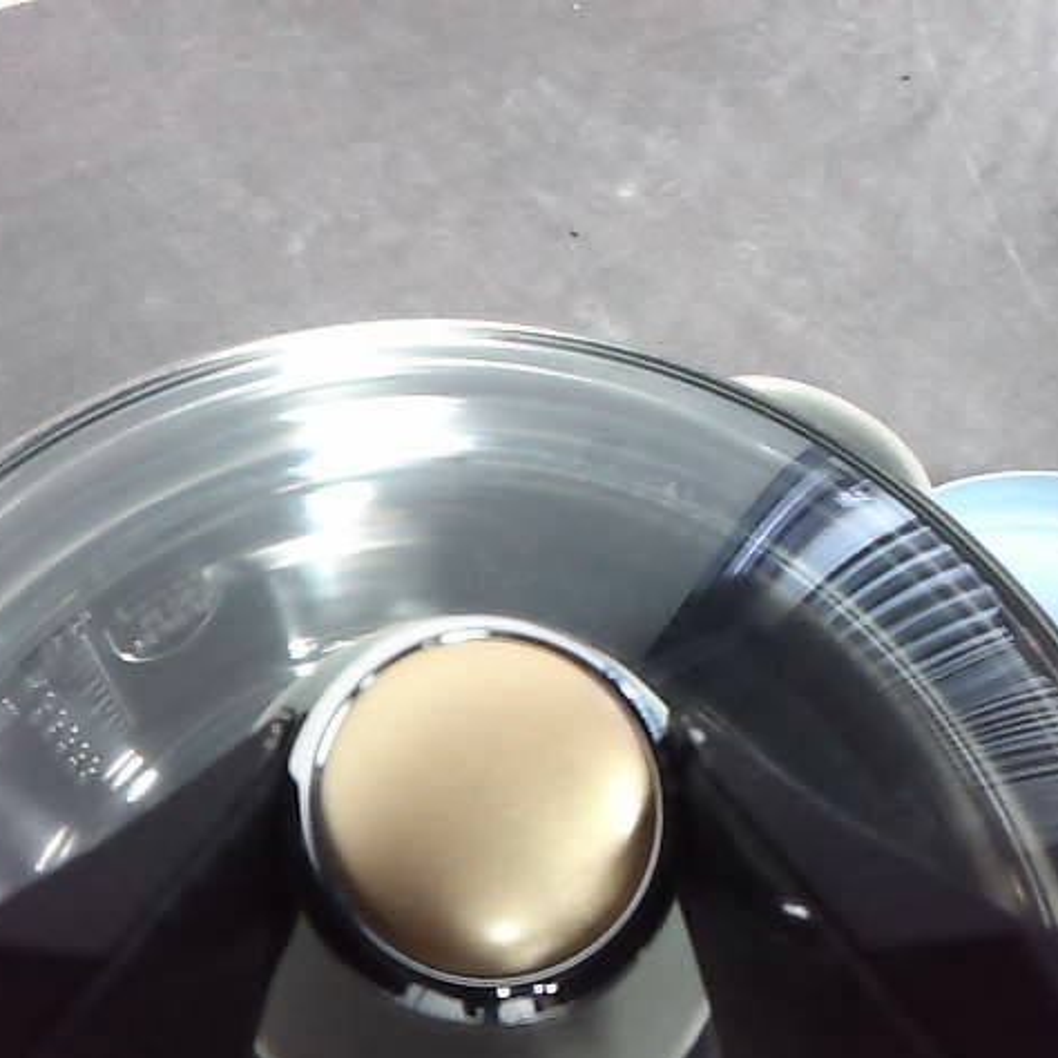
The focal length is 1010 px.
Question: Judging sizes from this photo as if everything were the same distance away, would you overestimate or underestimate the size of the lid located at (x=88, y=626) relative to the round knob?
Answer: Underestimate

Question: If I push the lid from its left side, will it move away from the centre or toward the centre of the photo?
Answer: Toward the centre

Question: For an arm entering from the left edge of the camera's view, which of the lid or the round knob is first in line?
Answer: The lid

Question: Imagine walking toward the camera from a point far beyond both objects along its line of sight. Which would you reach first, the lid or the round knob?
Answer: The lid

